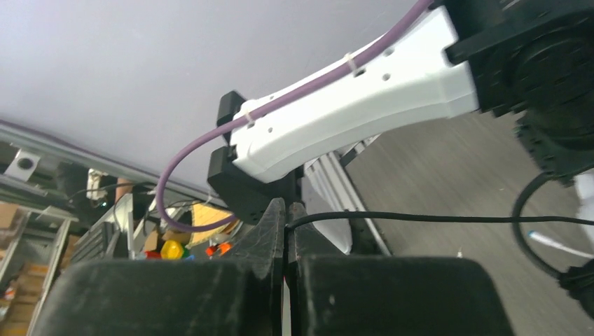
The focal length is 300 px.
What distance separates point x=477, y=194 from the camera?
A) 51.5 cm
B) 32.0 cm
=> A)
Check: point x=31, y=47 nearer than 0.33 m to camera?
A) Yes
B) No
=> B)
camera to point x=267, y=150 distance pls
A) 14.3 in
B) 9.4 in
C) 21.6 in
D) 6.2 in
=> B)
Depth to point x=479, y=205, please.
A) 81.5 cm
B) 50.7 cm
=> B)
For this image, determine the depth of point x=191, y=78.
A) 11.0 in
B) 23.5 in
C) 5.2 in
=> B)
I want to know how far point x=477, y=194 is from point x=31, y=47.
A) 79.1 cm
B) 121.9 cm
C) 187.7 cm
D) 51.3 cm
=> A)
